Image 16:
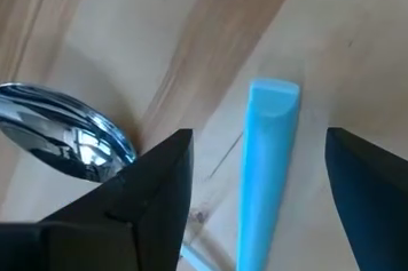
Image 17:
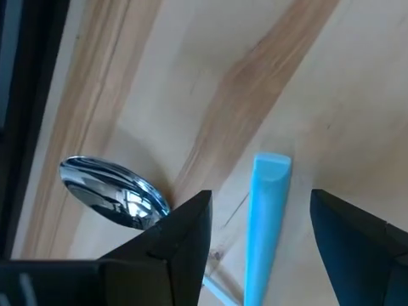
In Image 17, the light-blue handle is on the right.
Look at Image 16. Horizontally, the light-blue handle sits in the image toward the right.
